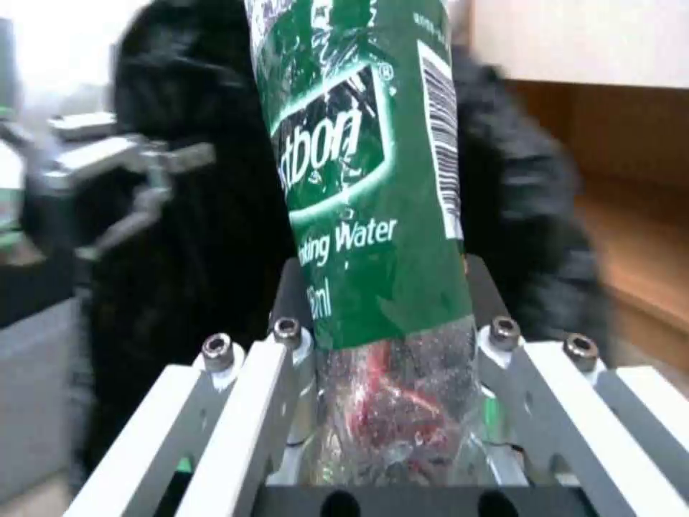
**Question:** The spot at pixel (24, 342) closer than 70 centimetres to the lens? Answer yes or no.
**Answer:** yes

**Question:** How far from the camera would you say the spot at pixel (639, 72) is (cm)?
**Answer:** 39.3

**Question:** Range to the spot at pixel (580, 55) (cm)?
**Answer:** 43.9

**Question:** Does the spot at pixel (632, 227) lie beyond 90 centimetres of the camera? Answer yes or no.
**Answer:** no

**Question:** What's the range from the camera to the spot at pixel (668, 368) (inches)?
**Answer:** 17.8

